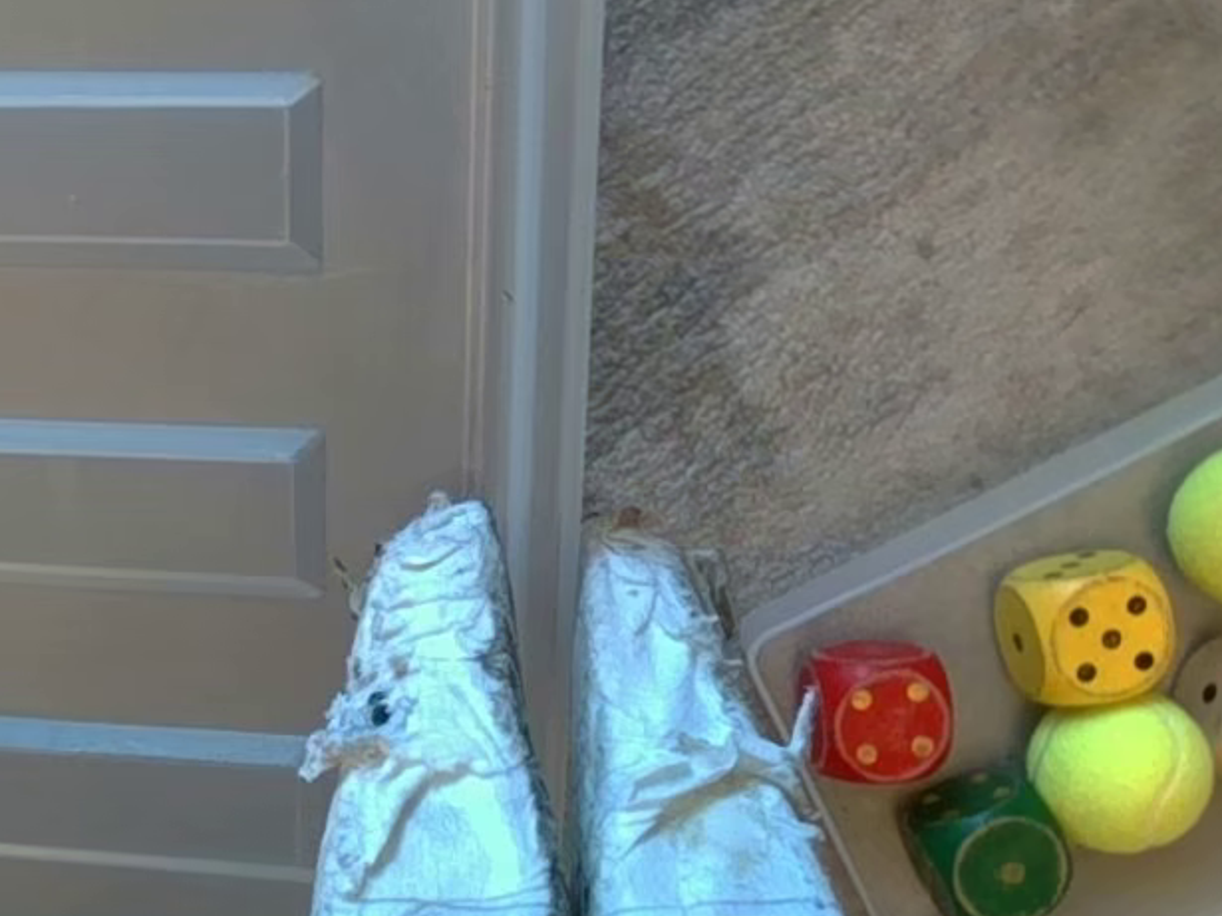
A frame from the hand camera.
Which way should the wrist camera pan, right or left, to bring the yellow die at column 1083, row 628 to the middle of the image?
right

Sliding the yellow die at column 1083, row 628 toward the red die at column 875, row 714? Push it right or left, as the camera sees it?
left

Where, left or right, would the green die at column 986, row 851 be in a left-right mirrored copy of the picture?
left

